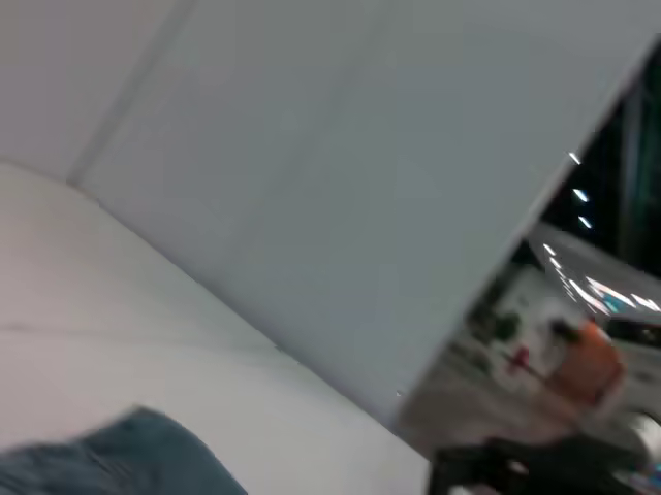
Question: hey which is further back, pixel x=182, y=128 or pixel x=496, y=55
Reply in plain English.
Answer: Of pixel x=182, y=128 and pixel x=496, y=55, the one sitting further away is pixel x=182, y=128.

Question: hey which is further back, pixel x=118, y=27 or pixel x=540, y=147
Reply in plain English.
Answer: Of pixel x=118, y=27 and pixel x=540, y=147, the one sitting further away is pixel x=118, y=27.

Question: Report the depth value at pixel x=524, y=104. Reply in plain English.
Answer: From the viewpoint of this photo, pixel x=524, y=104 is 36.2 in away.

Question: Can you estimate how far pixel x=524, y=104 is from pixel x=118, y=27? Reply in plain English.
Answer: The Euclidean distance from pixel x=118, y=27 to pixel x=524, y=104 measures 29.0 in.

Question: Please report the distance between the lens and pixel x=333, y=353. Reply in plain English.
Answer: The range from the camera to pixel x=333, y=353 is 37.6 in.

Question: What distance separates pixel x=496, y=55 from pixel x=540, y=147? Reply in plain English.
Answer: A straight line from pixel x=496, y=55 to pixel x=540, y=147 would be 6.5 in long.

Question: Please give distance of pixel x=333, y=353 from pixel x=311, y=134. Reply in plain English.
Answer: Measured point to point, pixel x=333, y=353 and pixel x=311, y=134 are 14.4 in apart.

Question: How much distance separates the camera from pixel x=311, y=134? Reply in plain English.
Answer: From the lens, pixel x=311, y=134 is about 41.4 in away.

